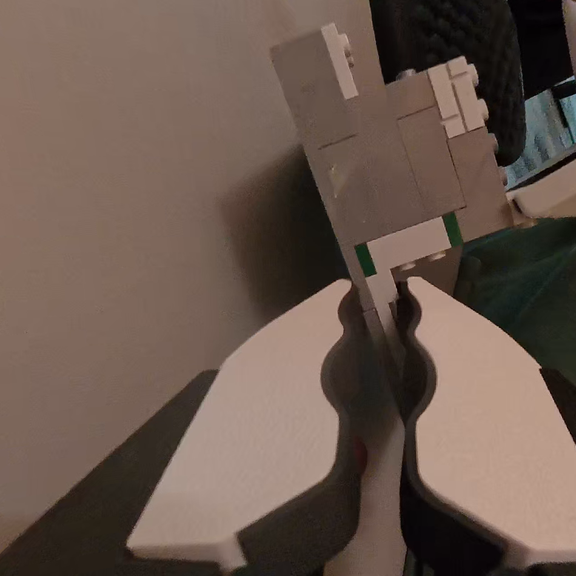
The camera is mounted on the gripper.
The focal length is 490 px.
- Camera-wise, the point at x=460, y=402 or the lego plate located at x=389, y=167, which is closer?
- the point at x=460, y=402
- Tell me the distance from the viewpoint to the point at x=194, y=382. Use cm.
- about 9.4 centimetres
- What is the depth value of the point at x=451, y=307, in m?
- about 0.108 metres
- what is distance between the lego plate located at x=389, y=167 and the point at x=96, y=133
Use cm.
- about 8.0 centimetres
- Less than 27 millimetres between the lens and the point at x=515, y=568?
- no
